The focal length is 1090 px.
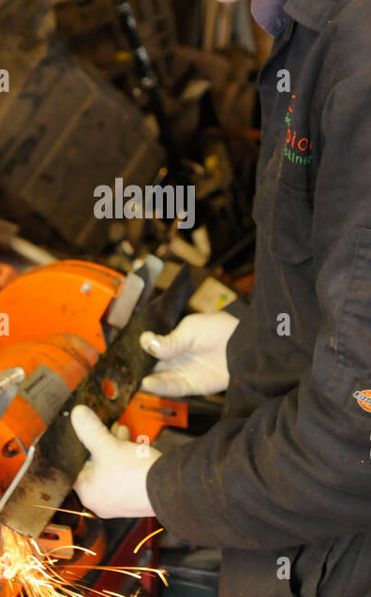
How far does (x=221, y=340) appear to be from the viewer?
7.96 ft

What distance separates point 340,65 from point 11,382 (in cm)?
75

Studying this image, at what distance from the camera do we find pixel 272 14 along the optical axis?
5.44 ft

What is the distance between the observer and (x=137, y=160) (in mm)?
4548

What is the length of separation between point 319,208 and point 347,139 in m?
0.12

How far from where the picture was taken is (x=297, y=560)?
184cm

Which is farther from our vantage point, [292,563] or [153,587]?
[153,587]

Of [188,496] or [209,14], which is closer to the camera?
[188,496]

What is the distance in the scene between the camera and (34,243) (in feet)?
13.4

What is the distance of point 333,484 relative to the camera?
5.00ft

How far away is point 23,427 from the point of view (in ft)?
6.36

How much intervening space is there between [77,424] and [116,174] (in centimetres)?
264

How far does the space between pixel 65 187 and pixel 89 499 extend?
2.42 m

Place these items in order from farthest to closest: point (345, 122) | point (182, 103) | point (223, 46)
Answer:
point (223, 46)
point (182, 103)
point (345, 122)

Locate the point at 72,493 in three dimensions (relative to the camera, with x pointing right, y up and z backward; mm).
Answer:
(-212, -364, -2054)

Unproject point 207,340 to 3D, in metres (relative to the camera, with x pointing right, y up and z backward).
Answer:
(0.05, -0.09, -2.42)

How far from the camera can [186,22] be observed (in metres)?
6.59

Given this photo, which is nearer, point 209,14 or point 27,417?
point 27,417

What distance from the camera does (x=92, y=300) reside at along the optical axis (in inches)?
94.5

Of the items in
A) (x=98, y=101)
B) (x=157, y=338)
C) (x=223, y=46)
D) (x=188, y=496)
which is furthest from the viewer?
(x=223, y=46)

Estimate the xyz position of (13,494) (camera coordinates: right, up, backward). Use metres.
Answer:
(-0.28, -0.31, -1.77)

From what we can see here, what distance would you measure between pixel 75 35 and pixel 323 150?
365 centimetres

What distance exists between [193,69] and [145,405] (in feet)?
11.5
